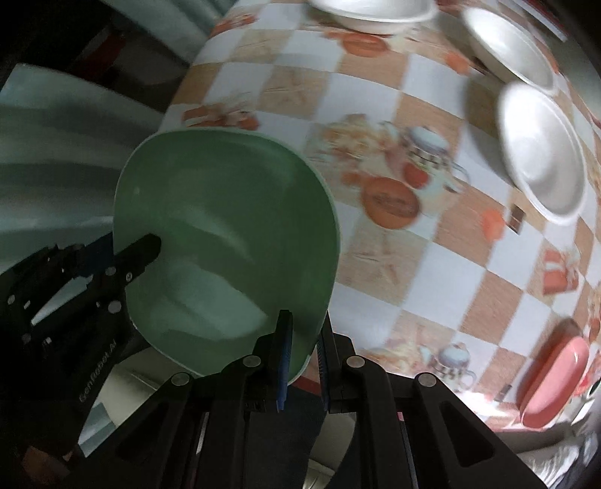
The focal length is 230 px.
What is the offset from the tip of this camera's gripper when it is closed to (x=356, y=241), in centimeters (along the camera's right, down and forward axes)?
(4.3, -4.8, 4.8)

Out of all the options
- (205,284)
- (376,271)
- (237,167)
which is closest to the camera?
(237,167)

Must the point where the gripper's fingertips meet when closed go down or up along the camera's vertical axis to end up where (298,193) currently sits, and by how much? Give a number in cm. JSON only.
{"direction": "up", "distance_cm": 6.6}

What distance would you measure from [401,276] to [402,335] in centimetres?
5.1

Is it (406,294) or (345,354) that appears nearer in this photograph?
(345,354)

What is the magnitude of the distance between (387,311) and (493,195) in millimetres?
140

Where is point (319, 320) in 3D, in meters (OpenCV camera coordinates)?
(0.009, 0.030, 0.107)

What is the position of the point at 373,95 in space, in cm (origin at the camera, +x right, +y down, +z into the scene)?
(6.4, -14.0, 15.9)

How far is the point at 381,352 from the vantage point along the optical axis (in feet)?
0.588

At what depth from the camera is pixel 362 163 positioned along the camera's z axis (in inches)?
6.68

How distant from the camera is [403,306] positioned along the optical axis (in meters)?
0.172

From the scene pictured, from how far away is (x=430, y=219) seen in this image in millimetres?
161

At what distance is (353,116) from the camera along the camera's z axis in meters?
0.166

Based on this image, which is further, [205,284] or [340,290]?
[340,290]

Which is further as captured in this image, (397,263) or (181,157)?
(397,263)

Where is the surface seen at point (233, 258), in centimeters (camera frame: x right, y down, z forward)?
(-4.0, 0.1, 13.4)

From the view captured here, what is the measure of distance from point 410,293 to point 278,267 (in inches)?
4.41

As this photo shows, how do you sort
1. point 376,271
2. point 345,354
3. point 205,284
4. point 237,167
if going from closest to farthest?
point 345,354 < point 237,167 < point 205,284 < point 376,271

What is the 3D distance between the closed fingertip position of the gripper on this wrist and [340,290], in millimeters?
63

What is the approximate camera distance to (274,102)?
0.591 feet

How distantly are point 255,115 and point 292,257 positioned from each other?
15.2 cm

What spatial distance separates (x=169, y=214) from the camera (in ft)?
0.435

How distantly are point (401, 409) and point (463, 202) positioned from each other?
0.165 meters

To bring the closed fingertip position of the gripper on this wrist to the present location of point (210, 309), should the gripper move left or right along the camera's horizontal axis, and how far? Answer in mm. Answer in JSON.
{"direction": "left", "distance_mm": 60}

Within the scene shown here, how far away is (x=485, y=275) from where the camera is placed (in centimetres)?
15.1

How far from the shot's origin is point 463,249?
15.6 cm

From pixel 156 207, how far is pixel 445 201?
8.38 inches
